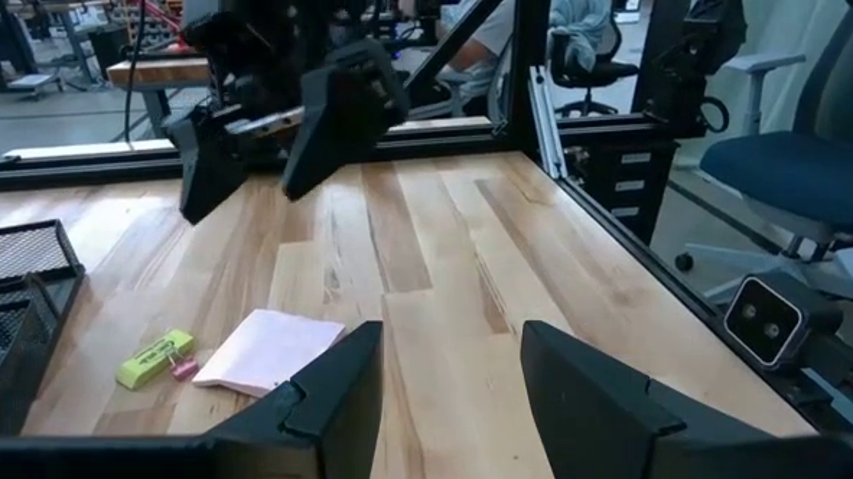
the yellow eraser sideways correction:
left by 19 cm
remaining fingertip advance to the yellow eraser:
17 cm
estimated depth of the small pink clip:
31 cm
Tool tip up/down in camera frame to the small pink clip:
down
